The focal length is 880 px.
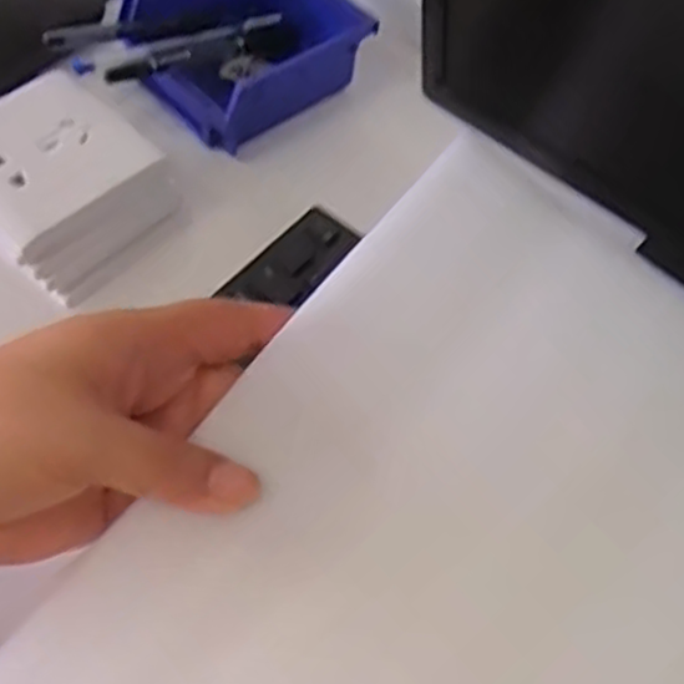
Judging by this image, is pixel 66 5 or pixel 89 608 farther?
pixel 66 5

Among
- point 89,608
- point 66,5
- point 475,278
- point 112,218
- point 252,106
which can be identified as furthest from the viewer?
point 66,5

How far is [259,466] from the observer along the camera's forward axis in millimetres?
278

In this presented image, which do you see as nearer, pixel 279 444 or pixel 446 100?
pixel 279 444

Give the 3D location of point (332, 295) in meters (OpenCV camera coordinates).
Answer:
(-0.003, -0.015, 0.298)

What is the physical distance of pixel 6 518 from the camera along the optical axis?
25.9 centimetres

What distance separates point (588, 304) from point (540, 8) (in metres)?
0.205

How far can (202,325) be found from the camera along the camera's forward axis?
29.0 cm

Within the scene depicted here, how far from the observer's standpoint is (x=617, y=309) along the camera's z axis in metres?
0.310

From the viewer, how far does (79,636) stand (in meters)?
0.256

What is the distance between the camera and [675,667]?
0.260m

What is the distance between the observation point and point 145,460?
26.2 centimetres

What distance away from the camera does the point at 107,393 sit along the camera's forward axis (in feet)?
0.887

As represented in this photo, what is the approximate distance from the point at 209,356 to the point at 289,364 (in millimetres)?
29

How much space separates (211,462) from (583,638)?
0.126 m

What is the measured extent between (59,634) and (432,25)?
28.3cm

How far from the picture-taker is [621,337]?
1.000 ft

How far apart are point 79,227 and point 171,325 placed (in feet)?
0.547

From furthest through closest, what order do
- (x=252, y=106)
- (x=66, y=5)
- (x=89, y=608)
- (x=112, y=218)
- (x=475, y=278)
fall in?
(x=66, y=5)
(x=252, y=106)
(x=112, y=218)
(x=475, y=278)
(x=89, y=608)

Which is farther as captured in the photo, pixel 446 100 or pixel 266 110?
pixel 266 110

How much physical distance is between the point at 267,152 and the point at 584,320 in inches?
10.68

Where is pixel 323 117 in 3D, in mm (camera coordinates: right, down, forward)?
(-11, -134, 542)

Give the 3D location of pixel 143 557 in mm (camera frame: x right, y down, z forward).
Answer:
(-60, 66, 266)
